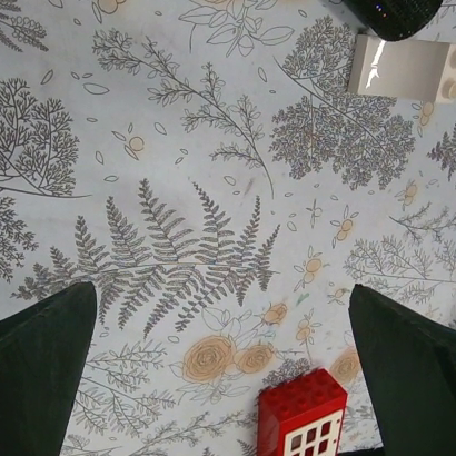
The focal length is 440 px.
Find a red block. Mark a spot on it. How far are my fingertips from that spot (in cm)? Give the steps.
Where the fingertips would meet: at (223, 295), depth ≈ 14.9 cm
Red block: at (300, 413), depth ≈ 32.7 cm
Forward = object depth - fingertip depth = 32.7 - 14.9 = 17.8 cm
Right of the fingertips ≈ 5.7 cm
Down from the fingertips ≈ 11.1 cm
Straight-line distance = √(forward² + right² + down²) = √(17.8² + 5.7² + 11.1²) = 21.7 cm
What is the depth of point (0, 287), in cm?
21.6
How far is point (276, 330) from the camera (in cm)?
32.2
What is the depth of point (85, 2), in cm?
18.1
